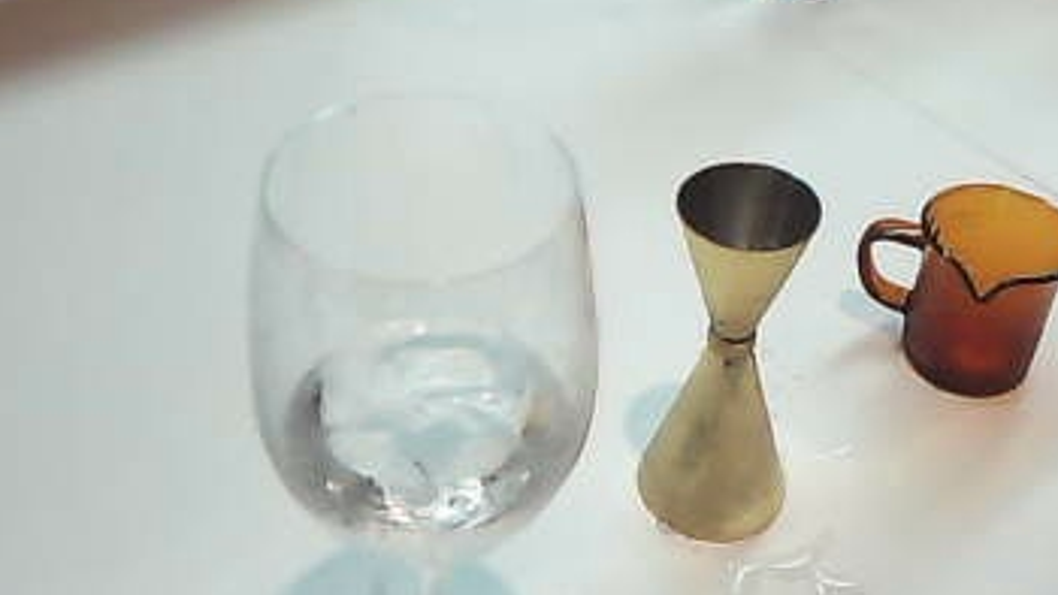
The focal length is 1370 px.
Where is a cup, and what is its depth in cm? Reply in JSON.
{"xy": [999, 246], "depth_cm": 52.2}
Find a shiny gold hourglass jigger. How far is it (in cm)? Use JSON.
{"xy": [708, 472], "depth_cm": 45.2}
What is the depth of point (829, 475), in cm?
49.0
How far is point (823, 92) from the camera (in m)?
0.684
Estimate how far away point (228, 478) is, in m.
0.470
